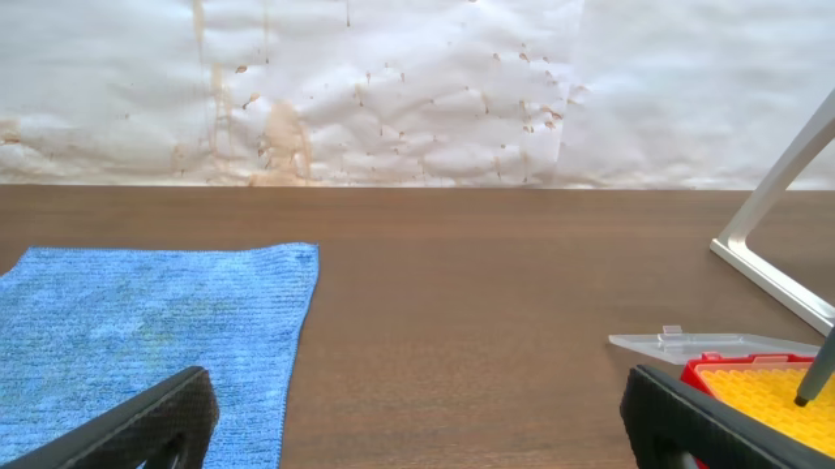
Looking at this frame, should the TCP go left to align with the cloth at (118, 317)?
yes

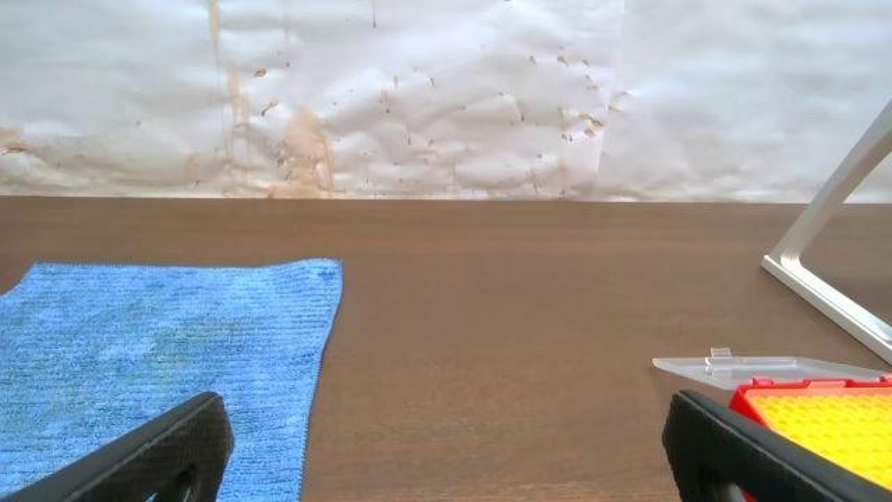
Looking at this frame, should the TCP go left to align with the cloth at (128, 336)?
yes

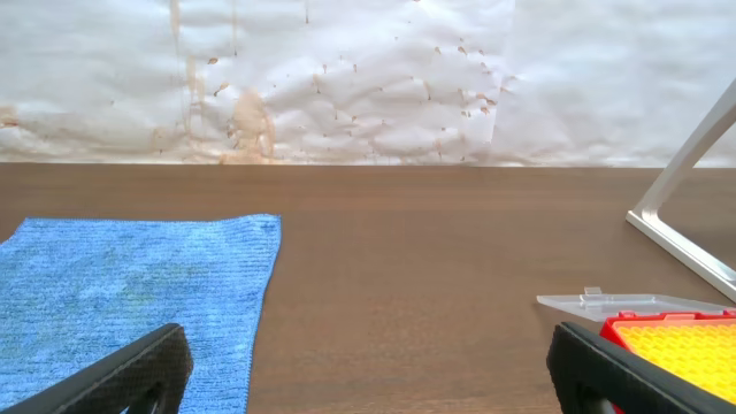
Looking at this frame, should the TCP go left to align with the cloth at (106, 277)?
yes

